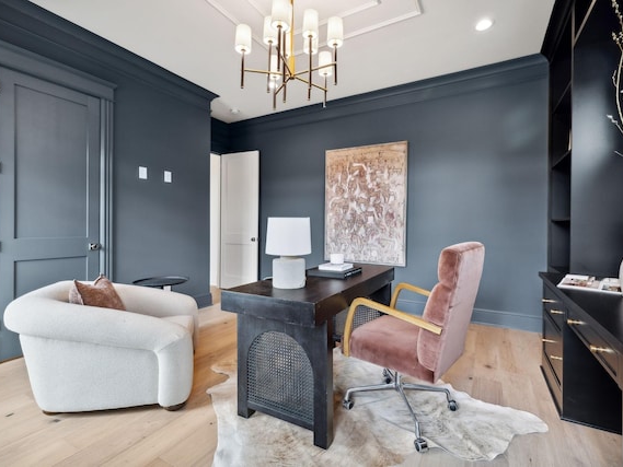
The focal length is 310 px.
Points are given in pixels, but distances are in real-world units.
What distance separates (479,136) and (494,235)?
1.09m

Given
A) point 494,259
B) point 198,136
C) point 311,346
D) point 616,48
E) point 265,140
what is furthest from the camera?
point 265,140

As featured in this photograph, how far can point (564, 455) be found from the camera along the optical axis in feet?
4.59

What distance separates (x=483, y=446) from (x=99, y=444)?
1.85m

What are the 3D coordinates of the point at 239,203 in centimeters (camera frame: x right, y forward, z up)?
(-113, 490, 47)

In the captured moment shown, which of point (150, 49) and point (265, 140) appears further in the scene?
point (265, 140)

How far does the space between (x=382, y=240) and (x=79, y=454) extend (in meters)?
3.17

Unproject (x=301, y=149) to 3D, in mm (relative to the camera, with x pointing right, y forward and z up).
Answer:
(-135, 4434, 1213)

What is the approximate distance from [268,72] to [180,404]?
84.1 inches

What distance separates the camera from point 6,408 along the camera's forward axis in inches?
71.4

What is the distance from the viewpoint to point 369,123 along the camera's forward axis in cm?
391

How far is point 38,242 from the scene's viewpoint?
99.8 inches

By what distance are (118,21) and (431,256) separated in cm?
372

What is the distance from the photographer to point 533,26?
8.20ft

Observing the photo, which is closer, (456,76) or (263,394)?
(263,394)

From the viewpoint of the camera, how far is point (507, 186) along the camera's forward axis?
3154 mm

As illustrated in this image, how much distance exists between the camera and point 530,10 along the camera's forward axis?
230 cm

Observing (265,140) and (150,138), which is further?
(265,140)

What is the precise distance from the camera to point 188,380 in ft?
5.92

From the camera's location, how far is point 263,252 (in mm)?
4766

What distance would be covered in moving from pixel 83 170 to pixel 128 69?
1124 mm

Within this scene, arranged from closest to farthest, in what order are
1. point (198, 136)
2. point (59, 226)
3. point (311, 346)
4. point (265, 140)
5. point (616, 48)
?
point (311, 346)
point (616, 48)
point (59, 226)
point (198, 136)
point (265, 140)

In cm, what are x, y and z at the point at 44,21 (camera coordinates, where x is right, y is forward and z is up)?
(-211, 249, 168)
